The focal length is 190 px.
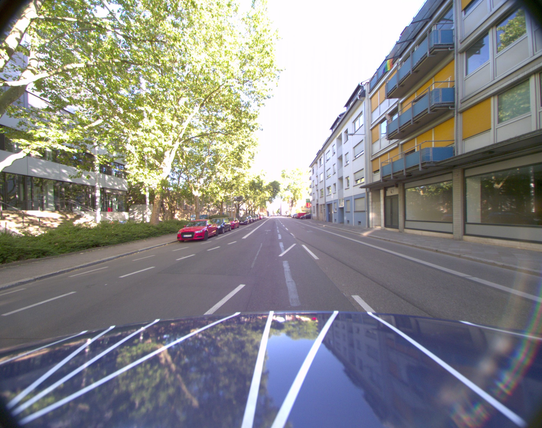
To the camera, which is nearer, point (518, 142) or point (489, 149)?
point (518, 142)

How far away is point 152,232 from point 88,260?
19.2 ft

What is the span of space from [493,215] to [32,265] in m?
24.1

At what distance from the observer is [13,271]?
20.2 ft

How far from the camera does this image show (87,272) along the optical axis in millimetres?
6433

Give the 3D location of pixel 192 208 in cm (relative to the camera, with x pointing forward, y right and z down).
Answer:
(5599, -2329, -222)

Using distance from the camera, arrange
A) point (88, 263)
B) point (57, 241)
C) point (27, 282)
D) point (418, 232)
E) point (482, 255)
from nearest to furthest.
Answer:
point (27, 282) < point (482, 255) < point (88, 263) < point (57, 241) < point (418, 232)

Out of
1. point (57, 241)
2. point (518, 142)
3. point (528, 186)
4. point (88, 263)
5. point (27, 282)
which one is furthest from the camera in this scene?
point (528, 186)

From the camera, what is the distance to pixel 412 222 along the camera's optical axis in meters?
12.2

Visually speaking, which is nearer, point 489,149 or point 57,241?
point 489,149

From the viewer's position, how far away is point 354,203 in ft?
68.4

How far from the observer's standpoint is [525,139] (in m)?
5.86

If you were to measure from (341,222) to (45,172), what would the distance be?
32269mm

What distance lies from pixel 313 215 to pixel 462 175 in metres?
34.8

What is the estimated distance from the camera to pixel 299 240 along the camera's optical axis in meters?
11.8

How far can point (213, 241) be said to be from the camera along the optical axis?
13.1m

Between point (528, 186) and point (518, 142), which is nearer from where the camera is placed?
point (518, 142)

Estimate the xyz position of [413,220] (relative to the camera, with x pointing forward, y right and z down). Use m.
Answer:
(12.77, 9.50, 0.27)

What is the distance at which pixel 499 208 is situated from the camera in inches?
500

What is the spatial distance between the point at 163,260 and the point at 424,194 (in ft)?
51.8

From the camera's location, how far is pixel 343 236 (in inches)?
549

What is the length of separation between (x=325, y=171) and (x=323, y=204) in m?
6.03

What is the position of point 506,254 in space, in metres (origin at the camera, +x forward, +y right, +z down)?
(6.72, 8.26, 1.36)
